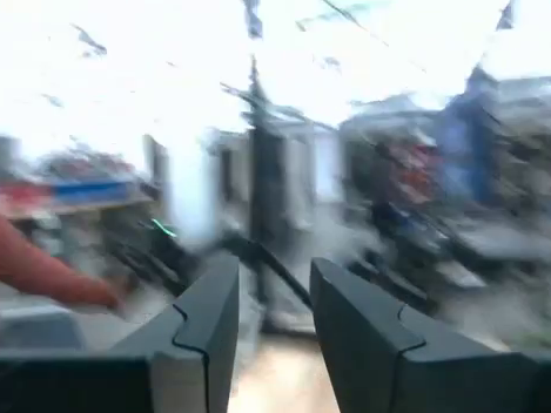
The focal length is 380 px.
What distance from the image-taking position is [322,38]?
2.685 meters

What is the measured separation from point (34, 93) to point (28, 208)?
94.1 cm

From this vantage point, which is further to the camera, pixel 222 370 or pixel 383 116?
pixel 383 116

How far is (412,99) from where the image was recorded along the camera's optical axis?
2668 mm

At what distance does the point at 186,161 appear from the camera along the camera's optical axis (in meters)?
2.749

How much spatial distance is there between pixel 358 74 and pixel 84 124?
2.032 metres

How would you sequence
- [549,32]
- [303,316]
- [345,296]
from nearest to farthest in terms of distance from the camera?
1. [345,296]
2. [303,316]
3. [549,32]

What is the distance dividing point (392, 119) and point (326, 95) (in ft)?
1.593

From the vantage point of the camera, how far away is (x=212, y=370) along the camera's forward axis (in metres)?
0.062

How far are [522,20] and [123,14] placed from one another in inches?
102.35

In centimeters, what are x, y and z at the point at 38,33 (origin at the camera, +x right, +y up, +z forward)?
(-171.3, 125.4, 256.1)

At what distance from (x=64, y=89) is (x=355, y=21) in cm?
215.4

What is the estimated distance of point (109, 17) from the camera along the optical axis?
2593 millimetres

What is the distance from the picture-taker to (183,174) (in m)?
2.760

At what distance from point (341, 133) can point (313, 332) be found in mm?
1966

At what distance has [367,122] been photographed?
2694mm

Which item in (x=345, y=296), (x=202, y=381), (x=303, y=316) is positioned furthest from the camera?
(x=303, y=316)

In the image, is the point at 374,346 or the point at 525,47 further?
the point at 525,47

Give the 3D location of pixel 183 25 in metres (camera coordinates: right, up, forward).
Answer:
(-0.641, 1.267, 2.585)

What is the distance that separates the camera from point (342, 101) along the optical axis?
2.735 meters

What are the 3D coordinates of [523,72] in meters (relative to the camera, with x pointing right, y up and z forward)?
(1.541, 0.842, 2.521)

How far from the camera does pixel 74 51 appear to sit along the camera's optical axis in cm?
264.8

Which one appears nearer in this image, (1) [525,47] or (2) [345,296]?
(2) [345,296]
